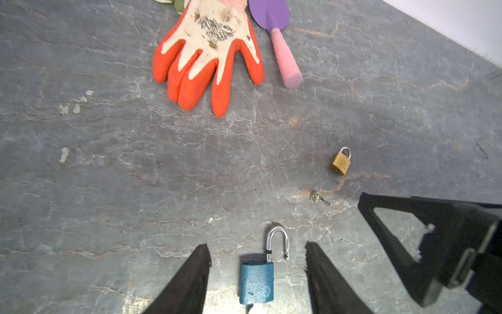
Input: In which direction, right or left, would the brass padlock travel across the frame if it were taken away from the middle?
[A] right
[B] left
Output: [A]
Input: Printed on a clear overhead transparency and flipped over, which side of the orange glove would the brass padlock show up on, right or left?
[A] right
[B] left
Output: [B]
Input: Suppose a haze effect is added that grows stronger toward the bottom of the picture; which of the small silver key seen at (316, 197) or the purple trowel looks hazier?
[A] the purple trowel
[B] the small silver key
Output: [B]
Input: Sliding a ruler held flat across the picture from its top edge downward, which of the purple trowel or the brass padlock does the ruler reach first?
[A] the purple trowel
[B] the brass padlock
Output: [A]
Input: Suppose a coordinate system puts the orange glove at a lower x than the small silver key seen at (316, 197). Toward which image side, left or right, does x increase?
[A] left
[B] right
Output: [B]
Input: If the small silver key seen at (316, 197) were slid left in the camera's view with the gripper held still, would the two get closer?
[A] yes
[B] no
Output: [A]
